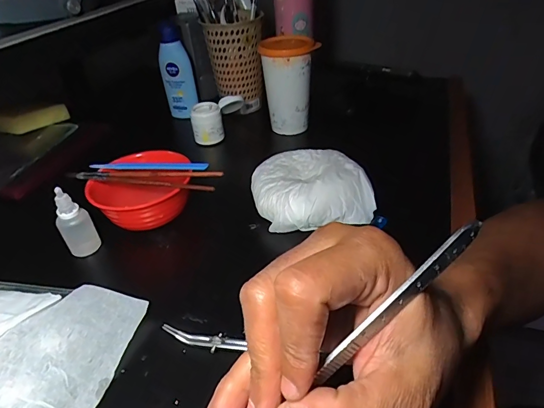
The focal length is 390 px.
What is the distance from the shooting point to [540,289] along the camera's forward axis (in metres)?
0.264

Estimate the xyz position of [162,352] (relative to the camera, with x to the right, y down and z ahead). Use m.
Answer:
(-0.085, 0.115, 0.302)

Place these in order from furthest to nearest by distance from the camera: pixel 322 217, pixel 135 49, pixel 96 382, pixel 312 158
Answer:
1. pixel 135 49
2. pixel 312 158
3. pixel 322 217
4. pixel 96 382

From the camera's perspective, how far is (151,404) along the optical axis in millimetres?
272

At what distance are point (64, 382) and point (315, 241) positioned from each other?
22.3cm

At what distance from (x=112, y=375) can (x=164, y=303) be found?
0.340ft

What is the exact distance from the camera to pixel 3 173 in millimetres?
507

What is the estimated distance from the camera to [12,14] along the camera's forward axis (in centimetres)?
46.6

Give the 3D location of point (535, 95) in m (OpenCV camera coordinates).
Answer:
(0.573, -0.235, 0.842)

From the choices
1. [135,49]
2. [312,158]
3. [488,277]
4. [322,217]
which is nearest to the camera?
[488,277]

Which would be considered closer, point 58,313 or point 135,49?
point 58,313

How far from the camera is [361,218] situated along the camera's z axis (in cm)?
40.4

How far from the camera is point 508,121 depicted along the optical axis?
3.039 ft

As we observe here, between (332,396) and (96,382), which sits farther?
(96,382)

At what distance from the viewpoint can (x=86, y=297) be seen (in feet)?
1.053

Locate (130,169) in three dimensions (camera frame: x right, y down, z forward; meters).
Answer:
(-0.156, -0.038, 0.428)

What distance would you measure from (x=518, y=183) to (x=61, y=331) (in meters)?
0.977

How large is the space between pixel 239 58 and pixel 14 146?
37.1cm

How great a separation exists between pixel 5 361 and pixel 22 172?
1.007 feet

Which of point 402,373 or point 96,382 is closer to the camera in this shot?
point 402,373

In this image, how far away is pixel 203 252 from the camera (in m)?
0.412

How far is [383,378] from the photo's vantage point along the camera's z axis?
0.155 m

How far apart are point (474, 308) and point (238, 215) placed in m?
0.285
